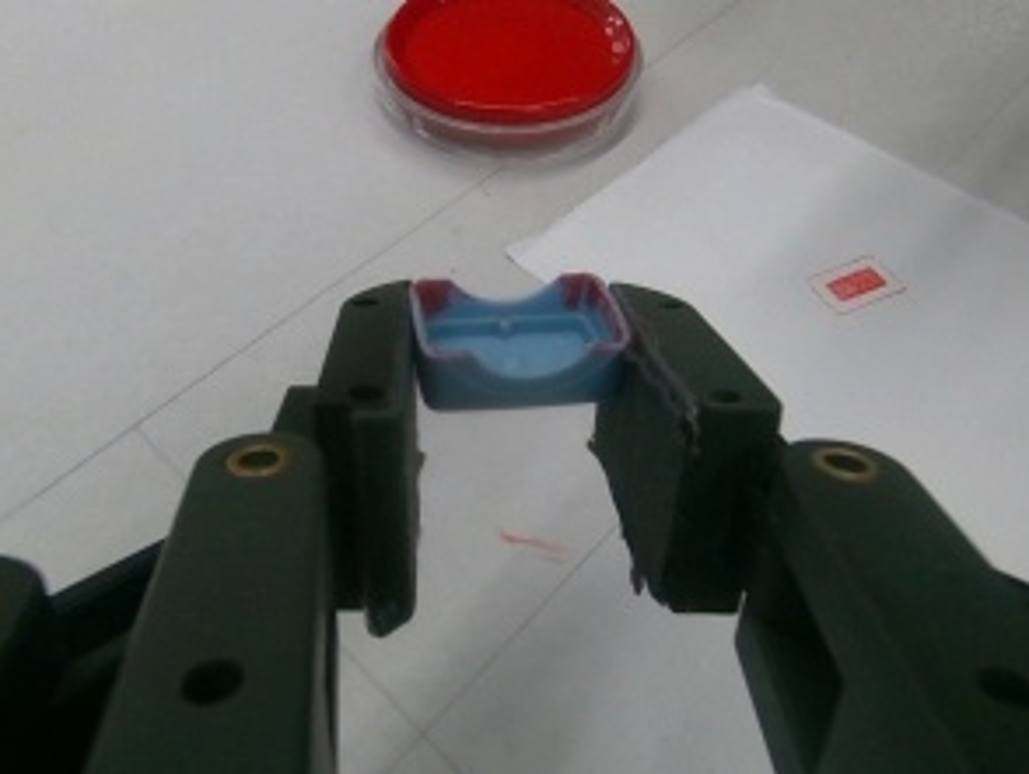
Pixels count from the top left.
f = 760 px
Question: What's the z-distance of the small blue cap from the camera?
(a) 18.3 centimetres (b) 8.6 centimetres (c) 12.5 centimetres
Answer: b

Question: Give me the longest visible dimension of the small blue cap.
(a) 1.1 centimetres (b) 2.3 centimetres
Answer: b

